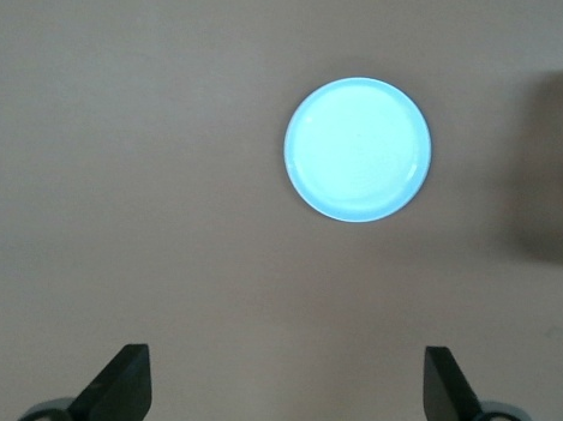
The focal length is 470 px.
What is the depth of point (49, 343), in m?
0.678
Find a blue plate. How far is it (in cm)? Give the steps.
Position in the image: (358, 149)
Endpoints: (285, 149), (430, 149)
Span in the image = 430 − 285 = 145 px
True span ≈ 18.8 cm
Distance from the camera = focal length × true span ÷ span in the image = 470 × 18.8 ÷ 145 = 60.9 cm
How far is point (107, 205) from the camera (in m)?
0.641
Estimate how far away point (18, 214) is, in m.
0.647
